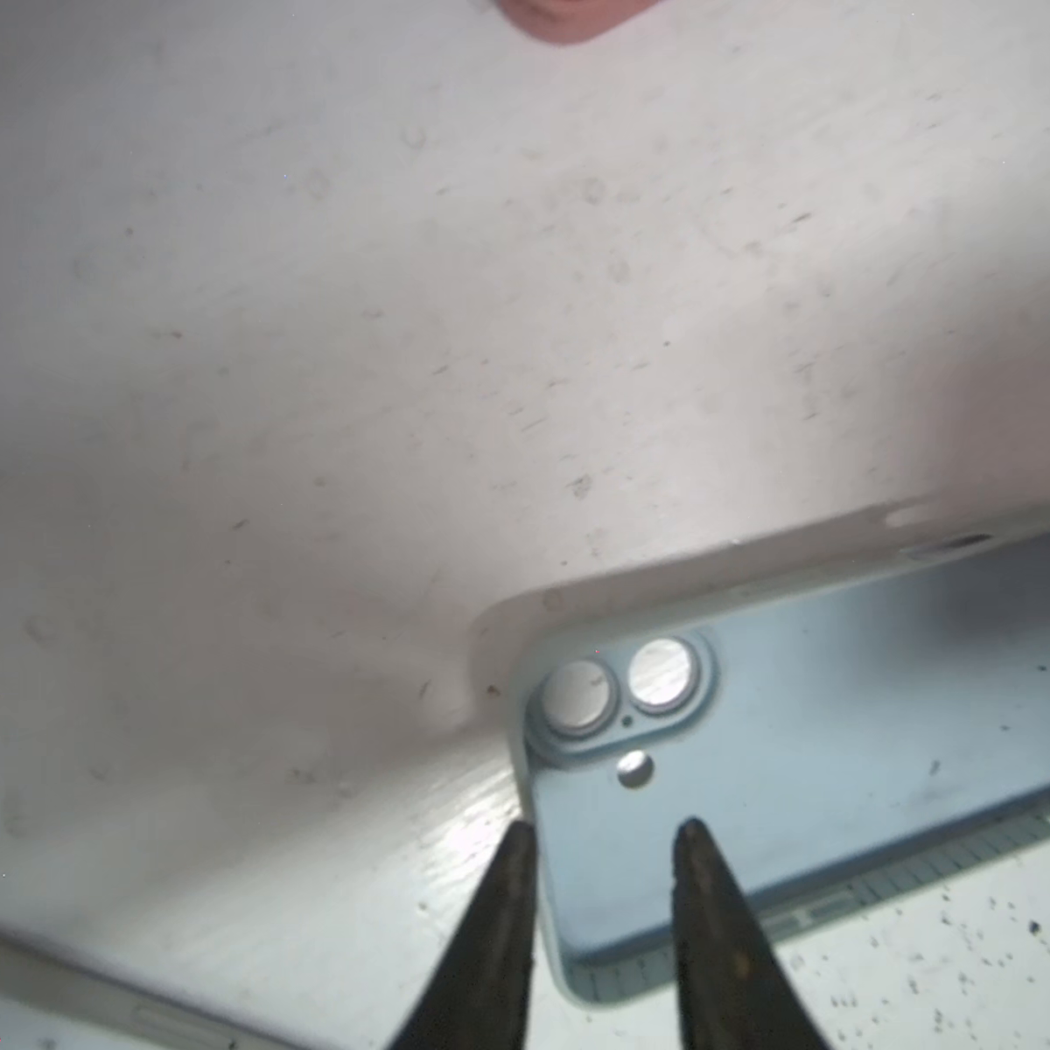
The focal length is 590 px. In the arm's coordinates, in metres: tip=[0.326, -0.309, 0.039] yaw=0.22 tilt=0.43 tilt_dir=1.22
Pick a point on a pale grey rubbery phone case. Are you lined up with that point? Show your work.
Pale grey rubbery phone case: at (906, 724)
Where the gripper would land: (566, 770)
Offset right in the image ≈ 0.080 m
Offset up in the image ≈ 0.001 m
Image right, in the arm's axes = (cos(yaw), sin(yaw)) = (cos(0.22), sin(0.22)) = (0.976, 0.218)
Image up, in the arm's axes = (-sin(yaw), cos(yaw)) = (-0.218, 0.976)
Move = offset right × image right + offset up × image up = 0.080 × (0.976, 0.218) + 0.001 × (-0.218, 0.976) = (0.078, 0.018) m
New position = tip + move = (0.326, -0.309) + (0.078, 0.018) = (0.404, -0.291) m
Distance to move = √(0.078² + 0.018²) = 0.080 m
Lined up (within 0.02 m)? 0.080 ≥ 0.02, so no
